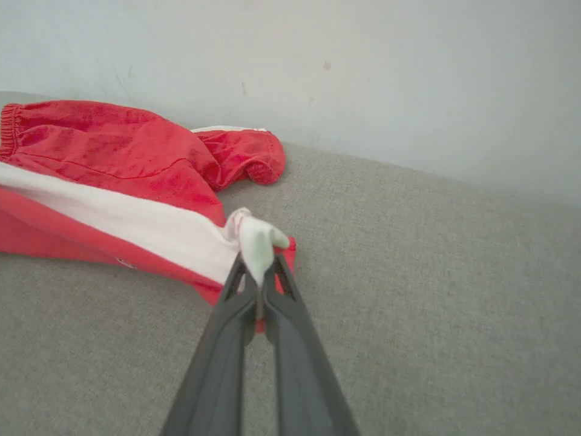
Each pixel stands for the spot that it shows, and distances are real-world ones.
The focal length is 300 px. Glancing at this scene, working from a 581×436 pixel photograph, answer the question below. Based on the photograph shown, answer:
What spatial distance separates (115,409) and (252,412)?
0.238ft

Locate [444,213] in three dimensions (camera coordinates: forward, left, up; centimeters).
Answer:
(27.6, -13.5, 0.4)

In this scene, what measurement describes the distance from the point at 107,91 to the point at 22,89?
277 millimetres

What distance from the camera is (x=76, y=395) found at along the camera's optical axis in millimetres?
149

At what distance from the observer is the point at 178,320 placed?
181 millimetres

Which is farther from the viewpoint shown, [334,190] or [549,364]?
[334,190]

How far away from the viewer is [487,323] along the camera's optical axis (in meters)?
0.202

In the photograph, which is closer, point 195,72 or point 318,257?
point 318,257

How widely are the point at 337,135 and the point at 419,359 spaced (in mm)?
336

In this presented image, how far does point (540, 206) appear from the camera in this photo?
0.301 m

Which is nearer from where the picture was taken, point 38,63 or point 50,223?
point 50,223

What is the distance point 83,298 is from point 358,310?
0.597 ft

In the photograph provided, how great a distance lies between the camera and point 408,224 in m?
0.261

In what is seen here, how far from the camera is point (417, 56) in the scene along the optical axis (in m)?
0.343

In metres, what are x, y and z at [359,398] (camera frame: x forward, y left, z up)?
(0.163, -0.037, -0.097)

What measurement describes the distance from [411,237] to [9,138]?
389 mm

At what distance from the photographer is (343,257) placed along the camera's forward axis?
228 mm

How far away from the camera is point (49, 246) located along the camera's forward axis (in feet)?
0.655

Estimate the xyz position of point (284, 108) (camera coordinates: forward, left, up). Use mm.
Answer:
(442, 9, 162)

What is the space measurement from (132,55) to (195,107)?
0.418 feet

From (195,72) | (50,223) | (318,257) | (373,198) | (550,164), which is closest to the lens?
(50,223)

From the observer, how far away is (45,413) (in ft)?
0.465

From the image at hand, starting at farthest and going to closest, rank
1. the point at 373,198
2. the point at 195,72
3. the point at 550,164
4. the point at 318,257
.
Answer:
the point at 195,72, the point at 550,164, the point at 373,198, the point at 318,257
